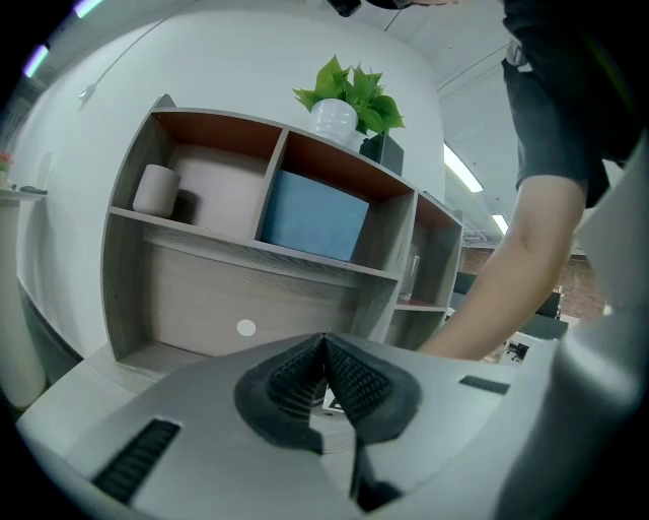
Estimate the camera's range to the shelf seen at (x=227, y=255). Roughly 31.4 centimeters.
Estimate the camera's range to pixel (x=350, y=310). Roughly 43.6 centimeters.
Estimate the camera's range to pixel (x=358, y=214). Roughly 33.6 centimeters.
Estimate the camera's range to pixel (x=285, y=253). Roughly 23.8 centimeters.
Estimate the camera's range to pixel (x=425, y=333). Roughly 43.2 centimeters.
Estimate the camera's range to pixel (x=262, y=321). Roughly 36.8 centimeters.
